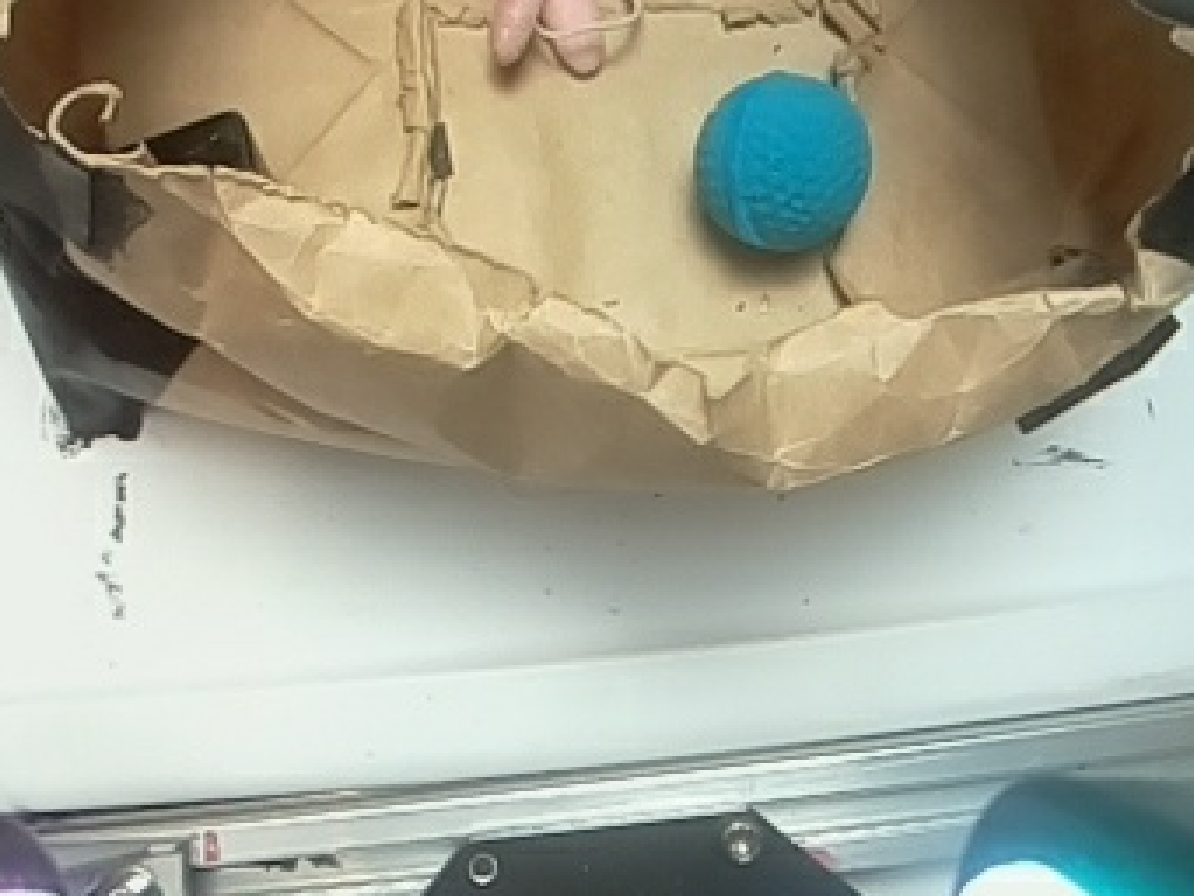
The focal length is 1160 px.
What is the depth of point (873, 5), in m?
0.296
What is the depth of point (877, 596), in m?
0.286
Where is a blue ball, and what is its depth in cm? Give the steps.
Location: (779, 162)
Opposite edges: (782, 71), (782, 253)
Size in the image = 253 - 71 = 182 px
Physical size ≈ 4.3 cm
Depth = focal length * physical size / size in the image = 1160 * 4.3 / 182 = 27.4 cm
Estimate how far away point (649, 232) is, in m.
0.295
